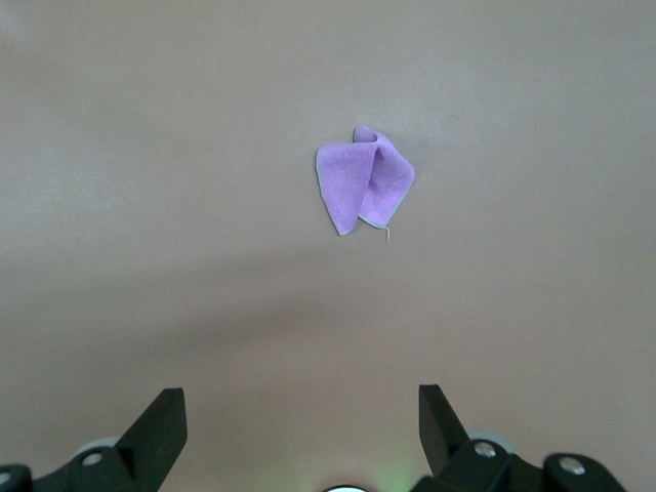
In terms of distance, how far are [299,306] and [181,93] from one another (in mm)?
381

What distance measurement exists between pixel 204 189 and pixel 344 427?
18.48 inches

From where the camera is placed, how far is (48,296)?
2.161ft

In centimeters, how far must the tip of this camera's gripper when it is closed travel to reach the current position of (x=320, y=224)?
48.0

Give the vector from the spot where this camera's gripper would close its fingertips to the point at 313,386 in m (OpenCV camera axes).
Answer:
(-0.019, 0.179, 0.514)

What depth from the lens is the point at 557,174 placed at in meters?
0.612

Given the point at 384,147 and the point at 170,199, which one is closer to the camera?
the point at 384,147

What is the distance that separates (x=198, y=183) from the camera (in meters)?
0.625

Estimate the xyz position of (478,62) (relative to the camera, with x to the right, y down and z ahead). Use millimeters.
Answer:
(220, -277, 587)

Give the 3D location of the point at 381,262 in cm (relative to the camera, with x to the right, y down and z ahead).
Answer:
(8.3, 2.5, 64.2)

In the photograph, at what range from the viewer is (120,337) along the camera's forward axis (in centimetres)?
66.9

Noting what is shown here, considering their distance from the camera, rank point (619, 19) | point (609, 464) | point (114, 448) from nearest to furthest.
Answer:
point (114, 448) < point (619, 19) < point (609, 464)

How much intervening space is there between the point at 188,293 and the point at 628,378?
0.754 metres

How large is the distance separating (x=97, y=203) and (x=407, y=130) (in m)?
0.504

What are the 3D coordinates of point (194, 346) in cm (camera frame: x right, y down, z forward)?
(-23.1, 16.8, 67.0)

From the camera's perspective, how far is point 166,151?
617 mm

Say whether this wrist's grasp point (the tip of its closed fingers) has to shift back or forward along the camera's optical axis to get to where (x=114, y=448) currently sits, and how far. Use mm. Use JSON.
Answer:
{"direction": "back", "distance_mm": 52}

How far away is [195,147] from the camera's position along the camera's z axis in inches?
24.25

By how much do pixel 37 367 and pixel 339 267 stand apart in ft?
1.816

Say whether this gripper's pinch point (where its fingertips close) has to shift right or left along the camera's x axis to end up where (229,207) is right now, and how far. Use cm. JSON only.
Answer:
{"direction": "left", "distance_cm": 15.1}

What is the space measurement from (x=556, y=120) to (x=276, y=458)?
727 mm

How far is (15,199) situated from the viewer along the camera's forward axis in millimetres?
633

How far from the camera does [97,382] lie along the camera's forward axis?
26.94 inches

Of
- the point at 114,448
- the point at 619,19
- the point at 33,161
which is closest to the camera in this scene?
the point at 114,448

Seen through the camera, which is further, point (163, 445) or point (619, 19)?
point (619, 19)

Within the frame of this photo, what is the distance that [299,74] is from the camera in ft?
1.955

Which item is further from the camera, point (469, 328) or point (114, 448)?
point (469, 328)
